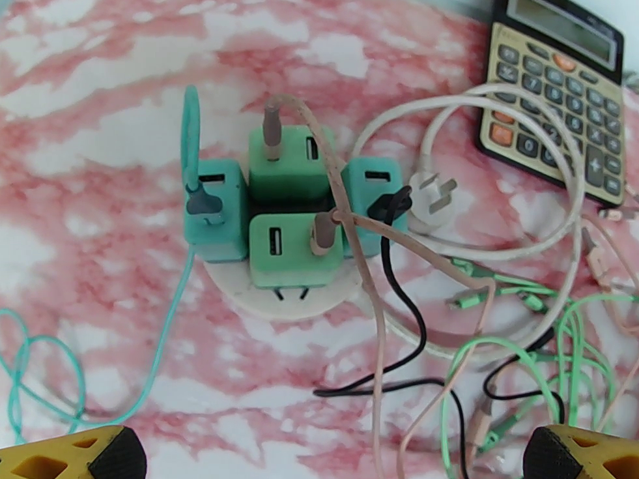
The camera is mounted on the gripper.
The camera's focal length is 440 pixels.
Question for the scene: gripper goes 0.06 meters ahead in its facing direction — is the socket located at (317, 305) still beyond it? Yes.
how far left-right is the socket located at (317, 305) relative to the hand Just about 0.004 meters right.
